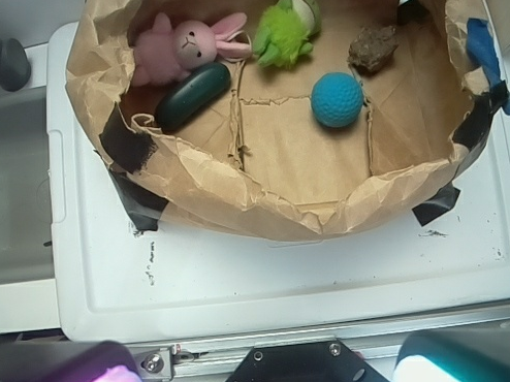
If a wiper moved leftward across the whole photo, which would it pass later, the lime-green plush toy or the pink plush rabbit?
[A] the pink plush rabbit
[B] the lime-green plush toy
A
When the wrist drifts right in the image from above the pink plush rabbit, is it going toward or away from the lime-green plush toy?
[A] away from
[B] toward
B
